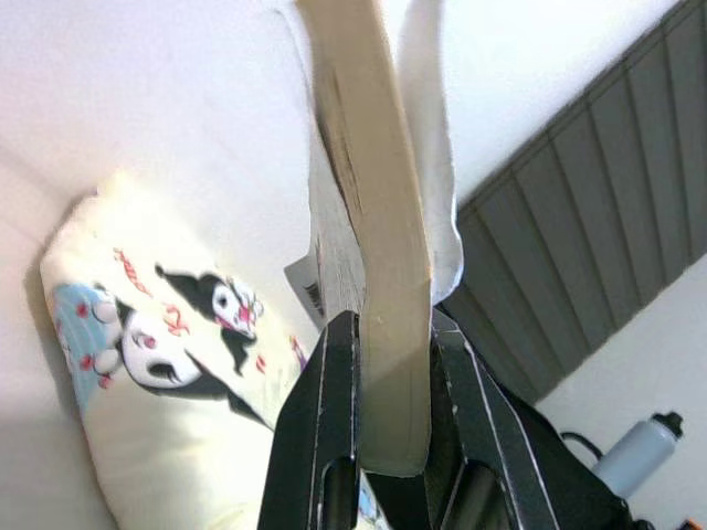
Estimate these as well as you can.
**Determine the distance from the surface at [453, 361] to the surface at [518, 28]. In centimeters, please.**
94.8

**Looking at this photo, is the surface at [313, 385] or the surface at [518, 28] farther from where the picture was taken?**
surface at [518, 28]

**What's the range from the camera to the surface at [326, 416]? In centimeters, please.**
7.0

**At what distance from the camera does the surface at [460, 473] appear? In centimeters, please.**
6.7

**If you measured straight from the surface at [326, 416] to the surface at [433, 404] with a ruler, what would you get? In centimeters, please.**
2.0

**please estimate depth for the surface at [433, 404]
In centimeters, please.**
7.9

